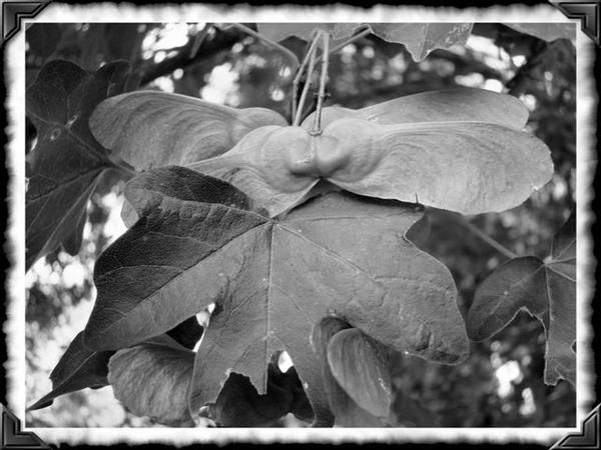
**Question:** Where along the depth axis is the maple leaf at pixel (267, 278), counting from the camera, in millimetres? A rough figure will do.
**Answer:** 162 mm

